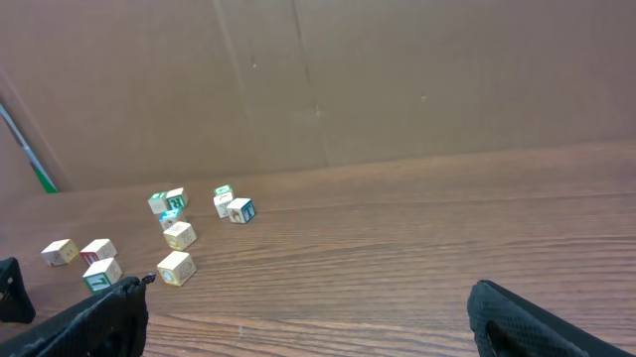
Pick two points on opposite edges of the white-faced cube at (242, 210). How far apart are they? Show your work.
Real span: about 4.2 cm
Edges: (228, 210), (254, 210)
Apparent span = 254 - 228 = 26 px
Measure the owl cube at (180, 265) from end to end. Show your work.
Real span: about 4.2 cm
Edges: (164, 279), (190, 257)
Apparent span = sqrt((190 - 164)^2 + (279 - 257)^2) = 34 px
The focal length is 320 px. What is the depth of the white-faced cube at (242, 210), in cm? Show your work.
Distance from the camera = focal length * real span / apparent span = 320 * 4.2 / 26 = 51.7 cm
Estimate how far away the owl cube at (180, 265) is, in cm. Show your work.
Distance from the camera = focal length * real span / apparent span = 320 * 4.2 / 34 = 39.5 cm
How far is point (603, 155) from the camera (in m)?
0.475
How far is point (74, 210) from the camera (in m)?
0.733
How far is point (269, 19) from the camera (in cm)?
55.5
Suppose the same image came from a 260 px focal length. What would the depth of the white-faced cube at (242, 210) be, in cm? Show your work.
Distance from the camera = focal length * real span / apparent span = 260 * 4.2 / 26 = 42.0 cm
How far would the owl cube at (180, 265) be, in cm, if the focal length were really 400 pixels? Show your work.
Distance from the camera = focal length * real span / apparent span = 400 * 4.2 / 34 = 49.4 cm
